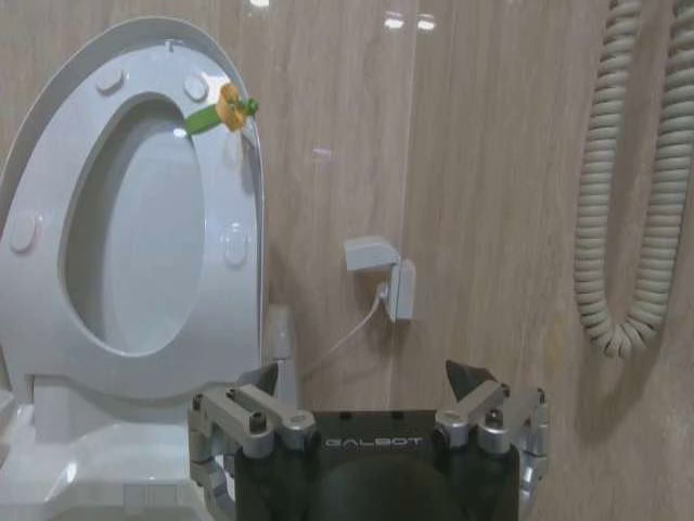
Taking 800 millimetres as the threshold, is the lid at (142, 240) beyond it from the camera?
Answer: no
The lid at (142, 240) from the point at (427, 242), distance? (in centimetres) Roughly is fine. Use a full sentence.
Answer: Measured point to point, the lid at (142, 240) and the point at (427, 242) are 54 centimetres apart.
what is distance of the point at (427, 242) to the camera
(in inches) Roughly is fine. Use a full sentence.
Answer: Seen from the camera, the point at (427, 242) lies at a depth of 29 inches.
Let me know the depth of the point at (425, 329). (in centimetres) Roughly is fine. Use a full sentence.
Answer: The distance between the lens and the point at (425, 329) is 72 centimetres.
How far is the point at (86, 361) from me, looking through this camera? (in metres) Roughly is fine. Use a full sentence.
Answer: Seen from the camera, the point at (86, 361) lies at a depth of 0.52 metres.
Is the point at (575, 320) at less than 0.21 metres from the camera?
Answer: no
